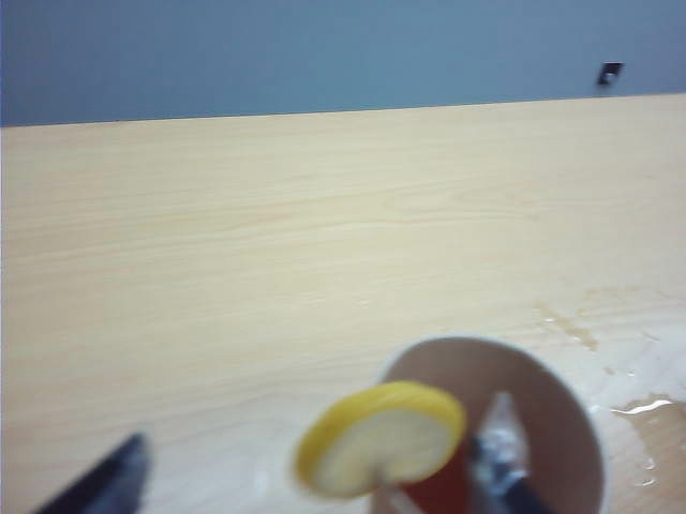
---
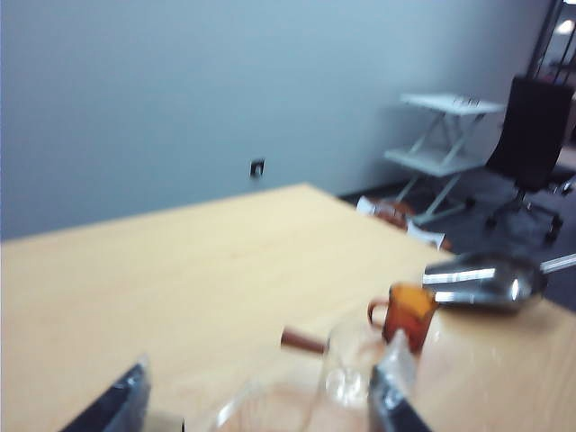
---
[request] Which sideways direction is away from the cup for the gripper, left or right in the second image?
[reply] left
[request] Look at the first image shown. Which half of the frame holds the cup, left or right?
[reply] right
